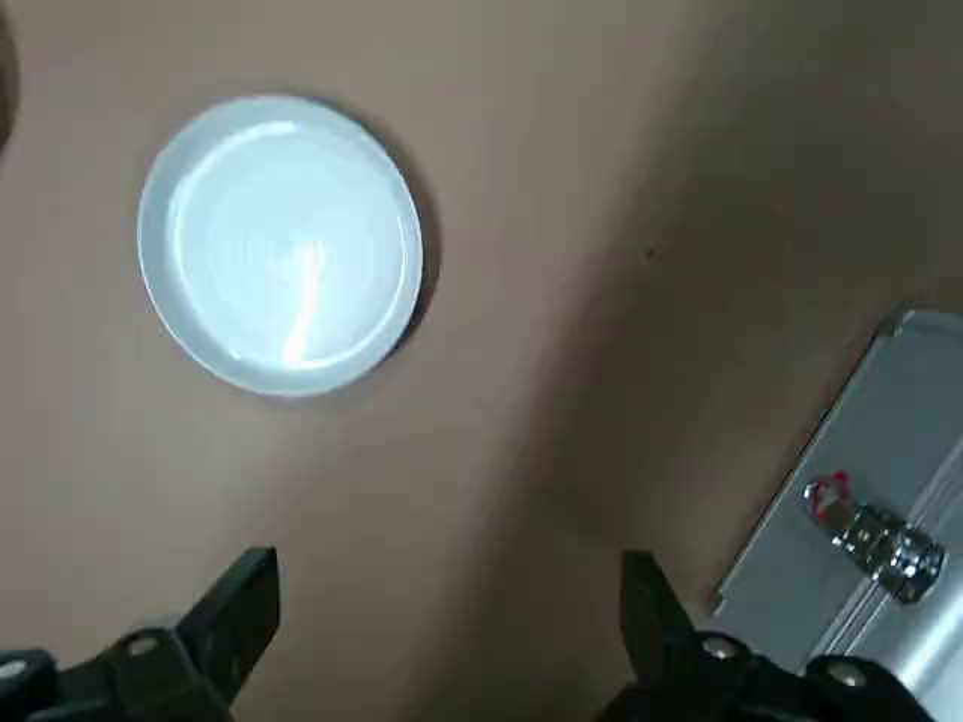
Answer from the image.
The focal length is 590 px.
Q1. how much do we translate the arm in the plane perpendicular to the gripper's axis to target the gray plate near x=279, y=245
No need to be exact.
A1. Left: 13 cm / up: 10 cm.

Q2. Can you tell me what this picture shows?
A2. A robot gripper's two black fingers reach over a brownish surface holding a pale round plate, with a gray, metal-edged object at the right that has a small shiny item with a red part on it.

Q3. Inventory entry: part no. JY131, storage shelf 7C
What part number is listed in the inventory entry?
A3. The part number listed is JY131.

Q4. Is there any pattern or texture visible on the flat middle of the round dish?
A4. Yes, it has faint concentric rings on its glossy surface.

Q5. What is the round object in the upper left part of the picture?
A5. A shiny white plate.

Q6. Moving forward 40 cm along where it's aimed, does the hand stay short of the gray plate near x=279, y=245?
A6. No.

